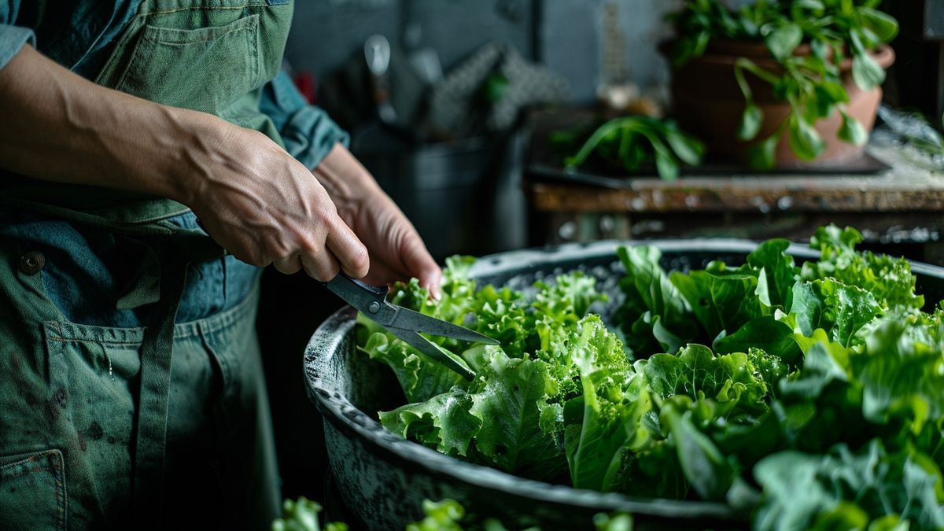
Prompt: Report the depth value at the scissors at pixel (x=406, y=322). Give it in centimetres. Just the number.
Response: 98.4

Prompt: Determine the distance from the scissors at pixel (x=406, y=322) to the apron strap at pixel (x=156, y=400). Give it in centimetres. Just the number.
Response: 22.6

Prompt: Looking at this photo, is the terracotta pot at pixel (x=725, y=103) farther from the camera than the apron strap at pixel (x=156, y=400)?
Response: yes

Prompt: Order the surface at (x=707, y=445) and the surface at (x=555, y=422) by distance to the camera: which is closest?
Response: surface at (x=707, y=445)

